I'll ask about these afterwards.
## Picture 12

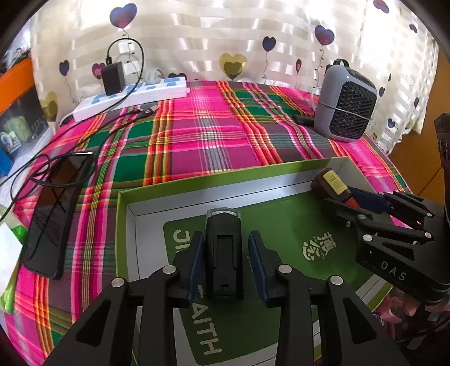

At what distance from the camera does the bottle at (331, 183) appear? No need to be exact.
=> roughly 14 centimeters
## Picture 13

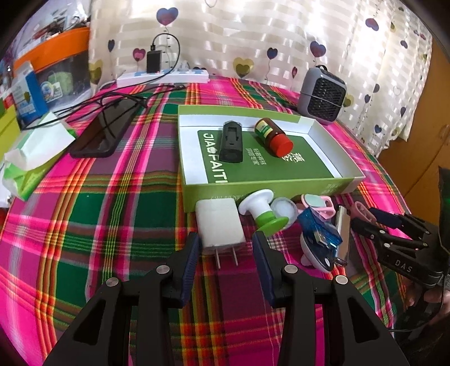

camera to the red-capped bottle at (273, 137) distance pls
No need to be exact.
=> roughly 21 centimeters
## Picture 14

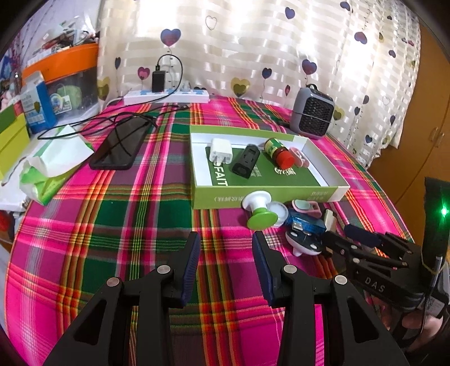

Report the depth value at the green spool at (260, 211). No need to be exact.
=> roughly 17 centimeters
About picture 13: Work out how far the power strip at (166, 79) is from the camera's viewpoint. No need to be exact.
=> roughly 36 centimeters
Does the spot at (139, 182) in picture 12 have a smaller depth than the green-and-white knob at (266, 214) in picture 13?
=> no
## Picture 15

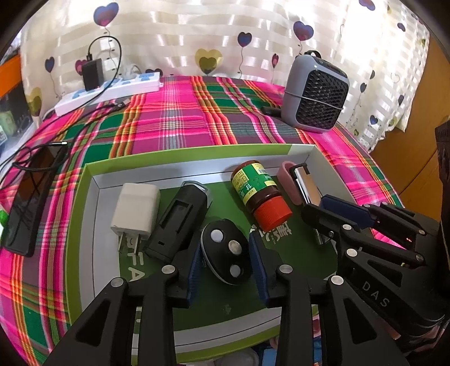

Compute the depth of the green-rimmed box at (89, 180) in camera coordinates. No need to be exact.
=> roughly 12 centimeters
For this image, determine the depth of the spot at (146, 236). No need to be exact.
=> roughly 11 centimeters
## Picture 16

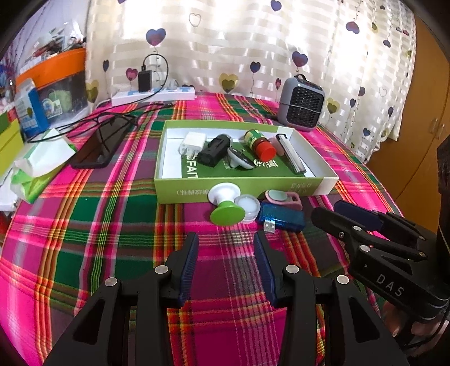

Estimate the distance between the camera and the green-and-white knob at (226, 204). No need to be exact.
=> roughly 16 centimeters
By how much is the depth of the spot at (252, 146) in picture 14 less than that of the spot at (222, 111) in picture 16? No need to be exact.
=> 14 centimeters
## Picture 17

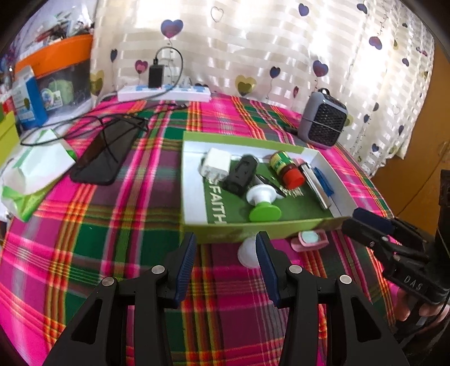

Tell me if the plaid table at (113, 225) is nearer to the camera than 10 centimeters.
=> no
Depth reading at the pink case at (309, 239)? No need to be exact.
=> roughly 16 centimeters
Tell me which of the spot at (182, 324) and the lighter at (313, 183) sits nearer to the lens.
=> the spot at (182, 324)
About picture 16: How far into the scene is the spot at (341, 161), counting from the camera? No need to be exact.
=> roughly 33 centimeters
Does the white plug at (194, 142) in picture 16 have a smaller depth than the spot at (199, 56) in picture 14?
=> yes
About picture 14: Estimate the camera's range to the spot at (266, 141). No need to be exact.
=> roughly 28 centimeters
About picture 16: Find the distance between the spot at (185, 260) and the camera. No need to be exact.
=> roughly 9 centimeters
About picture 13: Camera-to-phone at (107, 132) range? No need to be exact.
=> roughly 19 centimeters
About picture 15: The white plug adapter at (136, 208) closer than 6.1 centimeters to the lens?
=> no
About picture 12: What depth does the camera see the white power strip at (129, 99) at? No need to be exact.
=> roughly 26 centimeters
